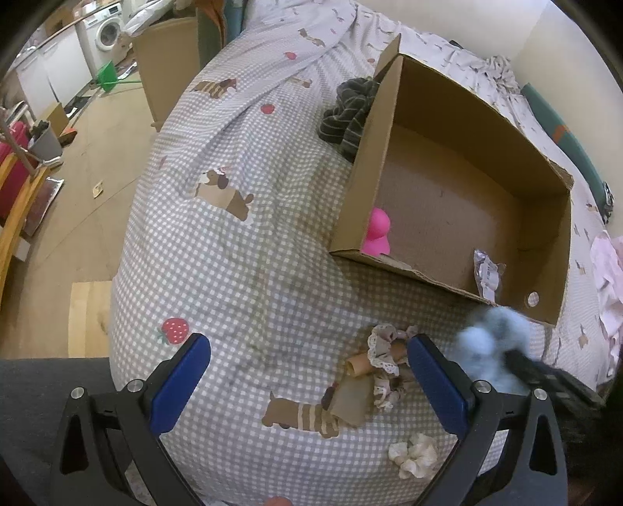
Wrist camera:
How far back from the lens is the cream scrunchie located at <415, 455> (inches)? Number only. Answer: 5.6
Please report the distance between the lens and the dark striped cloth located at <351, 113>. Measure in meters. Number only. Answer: 0.245
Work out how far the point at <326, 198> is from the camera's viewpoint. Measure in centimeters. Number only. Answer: 24.0
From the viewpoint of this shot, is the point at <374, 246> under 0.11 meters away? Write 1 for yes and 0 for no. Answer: 0
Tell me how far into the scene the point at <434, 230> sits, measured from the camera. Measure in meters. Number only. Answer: 0.239
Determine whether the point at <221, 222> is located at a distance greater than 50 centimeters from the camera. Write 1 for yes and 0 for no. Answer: 0
